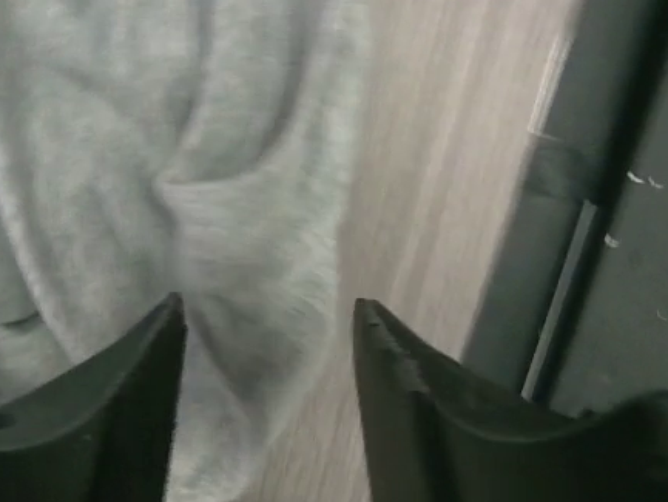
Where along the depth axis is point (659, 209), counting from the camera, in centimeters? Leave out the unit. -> 21
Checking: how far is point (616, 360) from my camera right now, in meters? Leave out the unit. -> 0.22
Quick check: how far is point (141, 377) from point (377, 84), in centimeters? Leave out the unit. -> 13
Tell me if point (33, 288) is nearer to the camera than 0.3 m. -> yes
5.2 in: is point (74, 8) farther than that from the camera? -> yes
